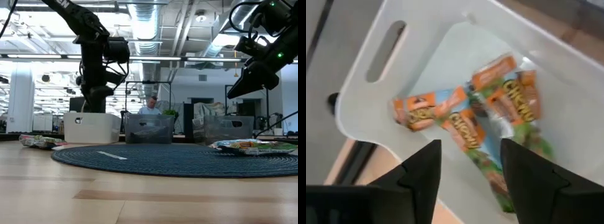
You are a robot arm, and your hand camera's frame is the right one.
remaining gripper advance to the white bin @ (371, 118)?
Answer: The approach-axis offset between the TCP and the white bin @ (371, 118) is 6.6 cm.
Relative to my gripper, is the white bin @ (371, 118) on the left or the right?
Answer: To line up with the white bin @ (371, 118), the gripper must shift left.
